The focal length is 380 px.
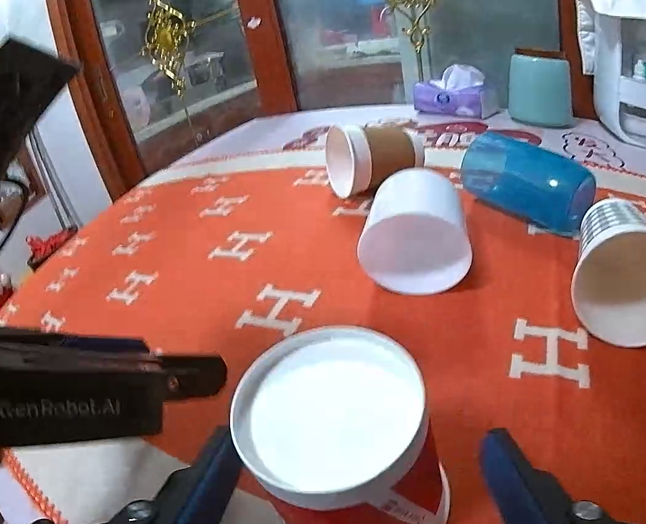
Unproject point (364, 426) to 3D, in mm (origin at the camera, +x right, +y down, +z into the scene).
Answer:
(10, 40, 87)

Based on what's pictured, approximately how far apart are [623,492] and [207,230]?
0.410 m

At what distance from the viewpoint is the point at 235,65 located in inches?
65.20

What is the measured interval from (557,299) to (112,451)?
11.68 inches

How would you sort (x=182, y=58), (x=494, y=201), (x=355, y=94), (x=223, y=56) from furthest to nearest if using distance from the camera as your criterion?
(x=223, y=56)
(x=182, y=58)
(x=355, y=94)
(x=494, y=201)

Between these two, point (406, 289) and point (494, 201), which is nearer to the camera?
point (406, 289)

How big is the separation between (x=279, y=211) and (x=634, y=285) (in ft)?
1.058

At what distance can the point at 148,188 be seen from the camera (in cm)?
62.9

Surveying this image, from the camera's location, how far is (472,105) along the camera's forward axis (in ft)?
1.949

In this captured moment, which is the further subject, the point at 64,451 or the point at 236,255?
the point at 236,255

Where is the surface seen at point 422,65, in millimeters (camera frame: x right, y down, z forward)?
(204, -448, 743)

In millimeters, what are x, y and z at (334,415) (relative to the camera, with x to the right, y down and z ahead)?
(3, 39, 92)

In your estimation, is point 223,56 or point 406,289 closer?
point 406,289

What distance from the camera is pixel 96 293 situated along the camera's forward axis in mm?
354

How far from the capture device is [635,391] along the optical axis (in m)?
0.141

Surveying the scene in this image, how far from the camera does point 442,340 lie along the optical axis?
20.4 cm

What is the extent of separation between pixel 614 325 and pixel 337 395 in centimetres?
18.0

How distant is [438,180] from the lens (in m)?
0.262

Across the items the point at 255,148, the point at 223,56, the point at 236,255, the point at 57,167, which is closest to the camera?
the point at 236,255

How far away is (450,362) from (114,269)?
365mm

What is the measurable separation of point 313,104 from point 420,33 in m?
0.314

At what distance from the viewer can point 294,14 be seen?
0.769 metres

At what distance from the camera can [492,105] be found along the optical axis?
2.009 ft
